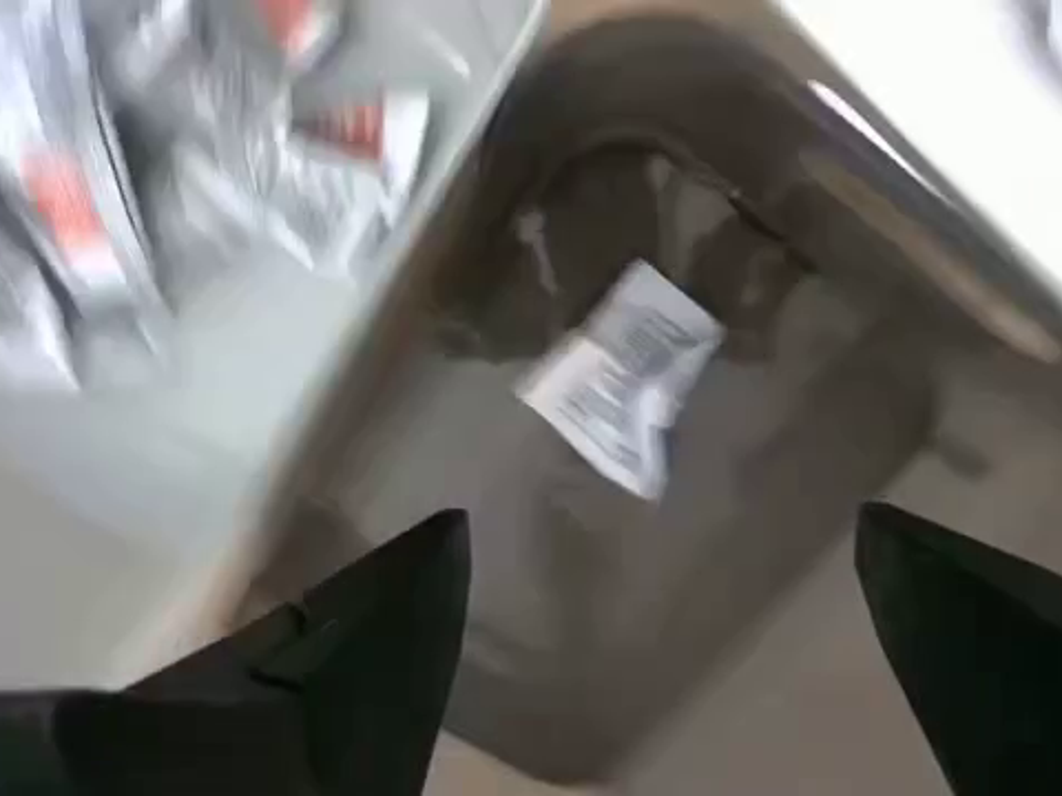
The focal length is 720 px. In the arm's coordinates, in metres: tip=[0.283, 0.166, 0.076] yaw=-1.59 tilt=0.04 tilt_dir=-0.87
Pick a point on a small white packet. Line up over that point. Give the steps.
Small white packet: at (609, 385)
Where the gripper would land: (623, 384)
Error right in the image: about -0.003 m
Error up in the image: about 0.000 m
Image right, in the arm's axes = (cos(yaw), sin(yaw)) = (cos(-1.59), sin(-1.59)) = (-0.019, -1.000)
Image up, in the arm's axes = (-sin(yaw), cos(yaw)) = (1.000, -0.019)
Move = error right * image right + error up * image up = -0.003 * (-0.019, -1.000) + 0.000 * (1.000, -0.019) = (0.000, 0.003) m
Target = tip + move = (0.283, 0.166) + (0.000, 0.003) = (0.283, 0.169) m
Length of the move = sqrt(0.000^2 + 0.003^2) = 0.003 m
Lined up to begin with (within 0.02 m)? 0.003 < 0.02, so yes
